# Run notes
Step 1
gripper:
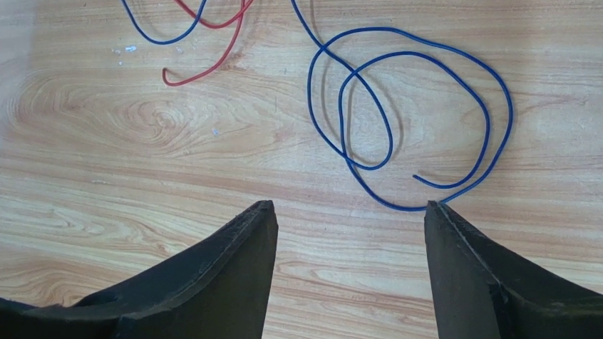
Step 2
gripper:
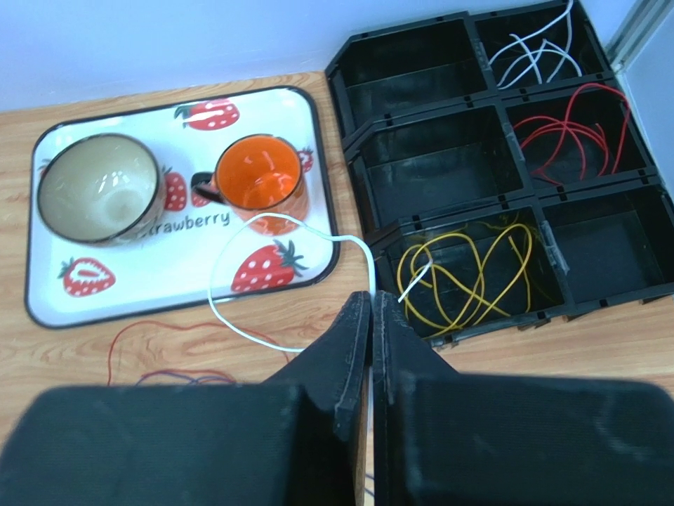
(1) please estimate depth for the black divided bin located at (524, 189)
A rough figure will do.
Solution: 44 centimetres
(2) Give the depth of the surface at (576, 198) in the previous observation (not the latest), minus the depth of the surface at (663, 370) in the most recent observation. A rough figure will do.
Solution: -24 centimetres
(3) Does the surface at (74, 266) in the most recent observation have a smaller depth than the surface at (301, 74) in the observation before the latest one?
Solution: nope
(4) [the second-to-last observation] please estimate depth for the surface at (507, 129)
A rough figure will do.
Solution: 22 centimetres
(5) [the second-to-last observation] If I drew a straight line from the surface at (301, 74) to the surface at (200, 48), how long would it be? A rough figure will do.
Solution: 7 centimetres
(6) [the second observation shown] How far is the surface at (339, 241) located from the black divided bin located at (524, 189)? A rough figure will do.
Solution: 21 centimetres
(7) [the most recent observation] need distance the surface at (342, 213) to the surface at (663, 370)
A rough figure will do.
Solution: 39 centimetres
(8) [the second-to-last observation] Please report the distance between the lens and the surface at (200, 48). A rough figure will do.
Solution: 29 centimetres
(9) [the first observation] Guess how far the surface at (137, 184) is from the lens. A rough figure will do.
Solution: 33 centimetres
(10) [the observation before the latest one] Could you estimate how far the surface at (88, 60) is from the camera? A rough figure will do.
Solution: 33 centimetres
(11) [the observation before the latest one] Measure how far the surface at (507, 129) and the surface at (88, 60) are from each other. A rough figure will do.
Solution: 27 centimetres
